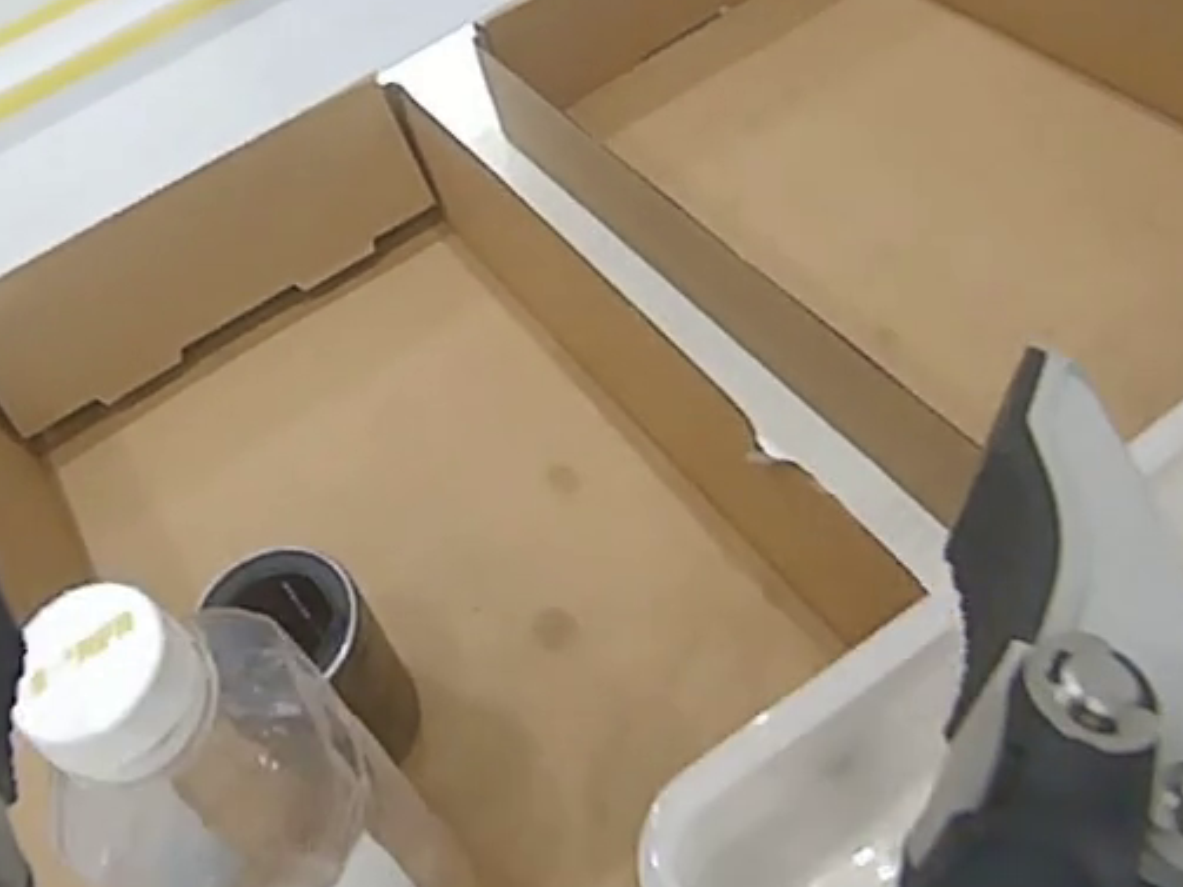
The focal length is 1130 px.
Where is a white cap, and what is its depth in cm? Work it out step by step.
Position in the image: (121, 688)
Edge pixels: (51, 760), (161, 610)
Size in the image = sqrt((161 - 51)^2 + (760 - 610)^2) = 186 px
Real size: about 3.0 cm
Distance = focal length * real size / size in the image = 1130 * 3.0 / 186 = 18.2 cm
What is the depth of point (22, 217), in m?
2.05
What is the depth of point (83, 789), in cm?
21.0
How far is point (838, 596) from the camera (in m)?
0.33
